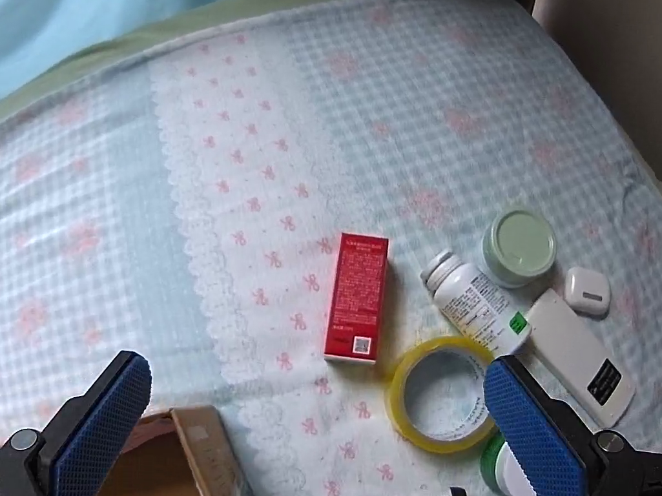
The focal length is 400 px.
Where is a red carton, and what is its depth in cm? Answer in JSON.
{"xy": [358, 298], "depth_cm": 32.5}
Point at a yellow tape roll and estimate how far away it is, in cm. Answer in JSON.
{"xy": [442, 392], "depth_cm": 32.6}
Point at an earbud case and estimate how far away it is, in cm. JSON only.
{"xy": [586, 292], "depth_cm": 34.4}
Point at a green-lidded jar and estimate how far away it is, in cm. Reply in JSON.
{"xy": [517, 246], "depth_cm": 33.8}
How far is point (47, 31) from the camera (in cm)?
55.9
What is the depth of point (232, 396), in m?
0.33
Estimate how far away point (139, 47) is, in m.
0.49
